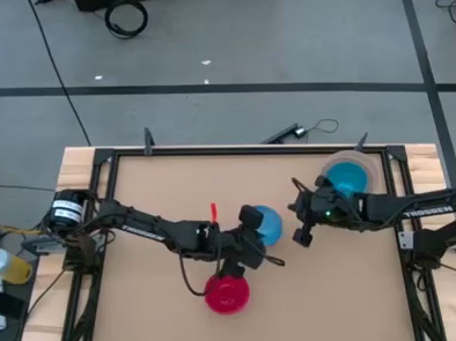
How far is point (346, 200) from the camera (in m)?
0.794
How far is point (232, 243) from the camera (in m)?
0.772
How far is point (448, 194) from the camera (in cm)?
71.2
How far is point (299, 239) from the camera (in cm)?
89.8
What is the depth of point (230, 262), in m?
0.935
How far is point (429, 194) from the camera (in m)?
0.736
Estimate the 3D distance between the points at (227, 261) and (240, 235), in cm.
18.6
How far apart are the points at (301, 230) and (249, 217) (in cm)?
13.2
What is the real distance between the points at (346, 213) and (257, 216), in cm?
20.4
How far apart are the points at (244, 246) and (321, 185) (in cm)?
27.6
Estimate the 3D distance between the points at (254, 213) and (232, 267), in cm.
16.0
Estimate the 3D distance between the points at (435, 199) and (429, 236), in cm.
20.9
